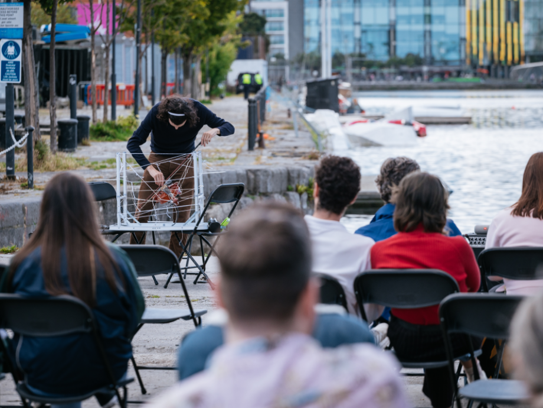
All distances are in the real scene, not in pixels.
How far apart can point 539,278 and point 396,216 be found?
2.87 feet

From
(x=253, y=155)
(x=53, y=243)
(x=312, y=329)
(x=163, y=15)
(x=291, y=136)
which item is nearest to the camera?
(x=312, y=329)

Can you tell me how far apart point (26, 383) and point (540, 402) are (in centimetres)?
312

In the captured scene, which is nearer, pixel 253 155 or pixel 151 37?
pixel 253 155

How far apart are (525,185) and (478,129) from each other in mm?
66484

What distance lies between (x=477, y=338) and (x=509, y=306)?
143cm

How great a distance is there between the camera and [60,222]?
5246mm

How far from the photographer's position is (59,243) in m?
5.26

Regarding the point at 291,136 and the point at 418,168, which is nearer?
the point at 418,168

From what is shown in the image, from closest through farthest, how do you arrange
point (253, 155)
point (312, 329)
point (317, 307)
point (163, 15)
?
1. point (312, 329)
2. point (317, 307)
3. point (253, 155)
4. point (163, 15)

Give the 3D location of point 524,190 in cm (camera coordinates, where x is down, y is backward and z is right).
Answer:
(-7, -764, 138)

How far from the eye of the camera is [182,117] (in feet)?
40.7

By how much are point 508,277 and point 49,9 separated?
20.7 metres

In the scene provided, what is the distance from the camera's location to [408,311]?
21.3 ft

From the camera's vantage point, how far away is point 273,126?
1970 inches

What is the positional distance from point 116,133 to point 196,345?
33.2 m

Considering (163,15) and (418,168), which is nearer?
(418,168)

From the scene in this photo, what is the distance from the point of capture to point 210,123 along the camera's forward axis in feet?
43.1

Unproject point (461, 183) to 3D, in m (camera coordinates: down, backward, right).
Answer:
(-0.54, -36.31, 4.92)

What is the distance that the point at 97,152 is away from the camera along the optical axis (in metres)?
29.5

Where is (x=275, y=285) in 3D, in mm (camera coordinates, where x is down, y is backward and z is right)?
(170, -2922, 9)

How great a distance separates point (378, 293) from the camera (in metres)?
6.16

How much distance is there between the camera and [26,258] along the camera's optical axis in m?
5.38
